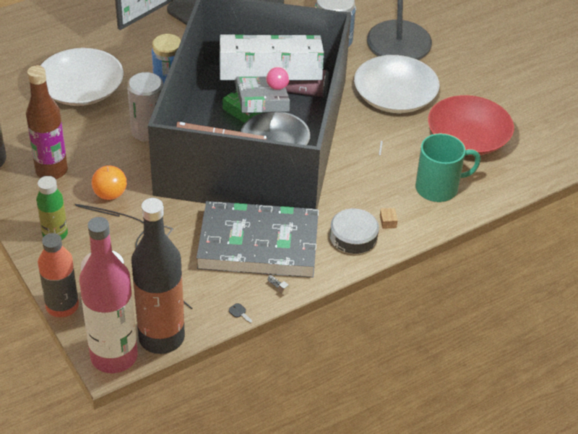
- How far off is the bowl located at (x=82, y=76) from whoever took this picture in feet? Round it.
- 8 ft
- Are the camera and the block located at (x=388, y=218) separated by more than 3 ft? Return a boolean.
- True
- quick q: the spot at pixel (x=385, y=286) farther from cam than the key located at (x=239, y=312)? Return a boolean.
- True
